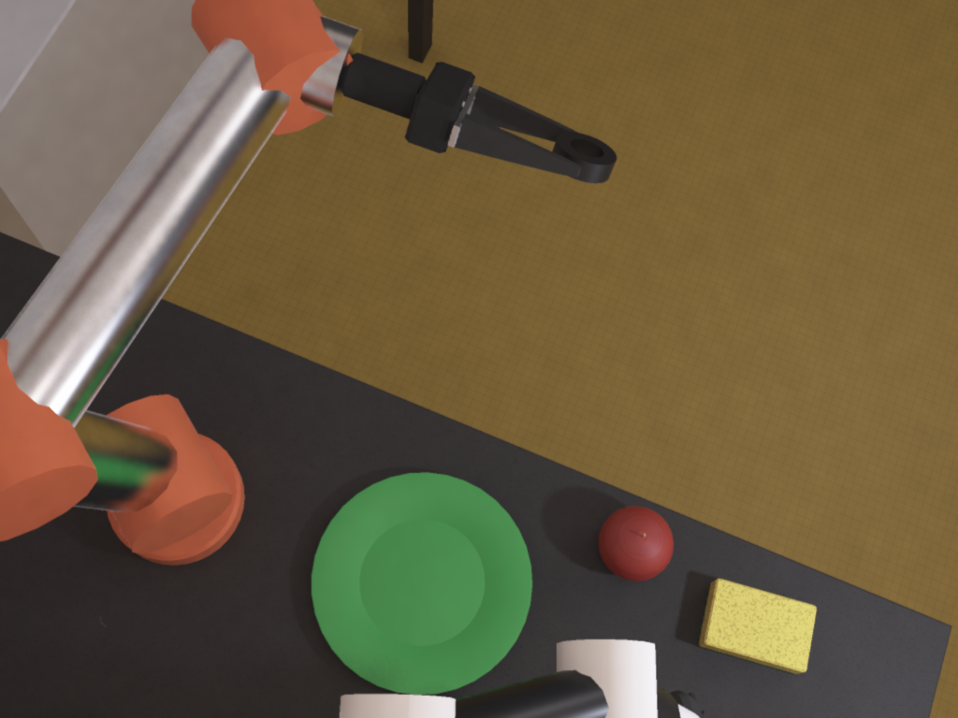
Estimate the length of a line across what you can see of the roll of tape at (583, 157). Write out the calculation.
True size ≈ 5.6 cm
Edge pixels: (553, 147), (612, 167)
Size in pixels = √((612 − 553)² + (167 − 147)²) = 62 px
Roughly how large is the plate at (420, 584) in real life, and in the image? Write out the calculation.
True size ≈ 22.8 cm
Edge pixels: (343, 661), (500, 505)
Size in pixels = √((500 − 343)² + (661 − 505)²) = 221 px
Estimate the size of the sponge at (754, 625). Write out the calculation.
True size ≈ 11.2 cm
Edge pixels: (703, 611), (810, 641)
Size in pixels = √((810 − 703)² + (641 − 611)²) = 111 px
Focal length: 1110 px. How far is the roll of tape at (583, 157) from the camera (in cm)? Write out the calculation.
Distance from the camera = focal length × true size ÷ size in pixels = 1110 × 5.6 ÷ 62 = 100.3 cm
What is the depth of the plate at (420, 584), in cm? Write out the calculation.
Distance from the camera = focal length × true size ÷ size in pixels = 1110 × 22.8 ÷ 221 = 114.5 cm
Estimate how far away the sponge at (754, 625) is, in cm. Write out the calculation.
Distance from the camera = focal length × true size ÷ size in pixels = 1110 × 11.2 ÷ 111 = 112.0 cm
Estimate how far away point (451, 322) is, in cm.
212.2
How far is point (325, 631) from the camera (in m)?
1.12
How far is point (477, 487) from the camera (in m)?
1.19
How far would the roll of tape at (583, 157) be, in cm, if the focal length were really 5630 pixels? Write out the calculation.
Distance from the camera = focal length × true size ÷ size in pixels = 5630 × 5.6 ÷ 62 = 508.5 cm
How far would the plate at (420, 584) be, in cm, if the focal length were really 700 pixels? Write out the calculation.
Distance from the camera = focal length × true size ÷ size in pixels = 700 × 22.8 ÷ 221 = 72.2 cm
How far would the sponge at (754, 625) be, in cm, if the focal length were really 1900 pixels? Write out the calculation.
Distance from the camera = focal length × true size ÷ size in pixels = 1900 × 11.2 ÷ 111 = 191.7 cm
